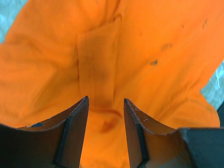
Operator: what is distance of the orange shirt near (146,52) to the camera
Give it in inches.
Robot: 8.6 in.
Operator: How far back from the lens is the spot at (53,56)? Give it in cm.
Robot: 18.5 cm.
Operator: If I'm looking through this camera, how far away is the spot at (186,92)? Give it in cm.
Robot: 25.0 cm.
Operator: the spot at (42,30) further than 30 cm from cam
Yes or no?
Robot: No.
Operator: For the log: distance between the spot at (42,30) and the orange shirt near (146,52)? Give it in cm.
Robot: 15.3 cm.
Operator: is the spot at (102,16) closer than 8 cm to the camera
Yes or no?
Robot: No.
